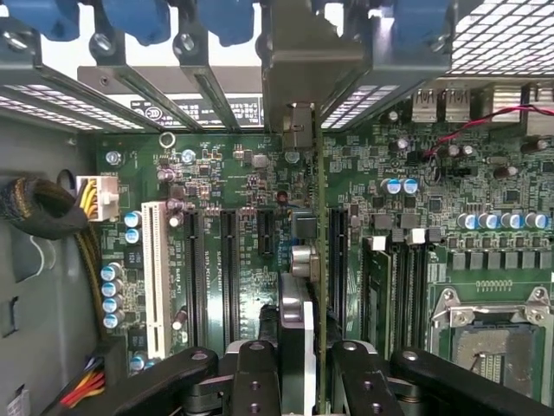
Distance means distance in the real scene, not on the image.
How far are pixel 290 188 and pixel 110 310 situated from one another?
0.121 metres

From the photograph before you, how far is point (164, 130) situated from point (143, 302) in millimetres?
99

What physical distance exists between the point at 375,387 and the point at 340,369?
1.2 centimetres

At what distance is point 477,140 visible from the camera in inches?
7.63

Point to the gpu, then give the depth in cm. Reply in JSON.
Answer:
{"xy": [299, 295], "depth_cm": 12.2}

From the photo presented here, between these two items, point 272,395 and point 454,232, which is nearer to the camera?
point 272,395

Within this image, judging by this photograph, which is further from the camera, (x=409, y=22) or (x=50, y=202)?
(x=50, y=202)

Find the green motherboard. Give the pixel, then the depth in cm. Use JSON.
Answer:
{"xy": [235, 173], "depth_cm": 19.2}

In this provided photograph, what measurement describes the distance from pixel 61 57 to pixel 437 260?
0.200 meters

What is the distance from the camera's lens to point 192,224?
0.189 metres

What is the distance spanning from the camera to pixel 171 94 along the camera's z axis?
113 mm

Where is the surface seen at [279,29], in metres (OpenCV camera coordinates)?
(0.001, -0.043, 0.081)

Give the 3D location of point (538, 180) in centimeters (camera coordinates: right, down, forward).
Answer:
(15.4, -1.8, 19.7)

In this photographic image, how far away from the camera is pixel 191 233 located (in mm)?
190

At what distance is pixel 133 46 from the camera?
82 millimetres

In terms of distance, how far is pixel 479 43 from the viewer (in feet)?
0.390

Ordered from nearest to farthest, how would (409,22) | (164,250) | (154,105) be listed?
(409,22), (154,105), (164,250)

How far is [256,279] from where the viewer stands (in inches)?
7.75

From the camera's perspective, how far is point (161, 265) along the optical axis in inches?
7.20
